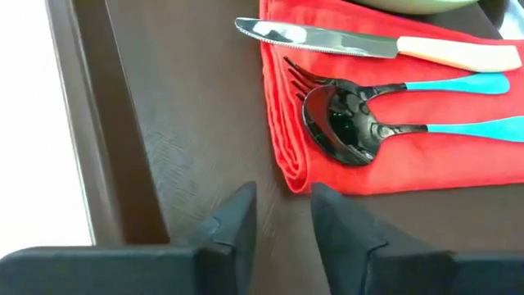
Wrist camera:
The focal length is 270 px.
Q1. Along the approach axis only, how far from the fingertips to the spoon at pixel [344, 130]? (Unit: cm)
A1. Roughly 3.2 cm

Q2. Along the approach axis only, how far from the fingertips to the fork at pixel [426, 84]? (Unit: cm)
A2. Roughly 7.7 cm

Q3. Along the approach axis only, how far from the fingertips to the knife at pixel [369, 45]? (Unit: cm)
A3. Roughly 7.7 cm

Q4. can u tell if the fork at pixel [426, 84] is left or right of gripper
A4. Right

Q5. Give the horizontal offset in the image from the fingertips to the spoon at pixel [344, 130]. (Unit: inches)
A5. Right 1.2 in

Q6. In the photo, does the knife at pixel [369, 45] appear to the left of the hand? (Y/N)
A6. N

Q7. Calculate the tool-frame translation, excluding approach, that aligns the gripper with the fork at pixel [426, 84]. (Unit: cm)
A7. Right 9.4 cm, up 3.7 cm

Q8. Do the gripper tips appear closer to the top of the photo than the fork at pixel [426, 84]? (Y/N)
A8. N

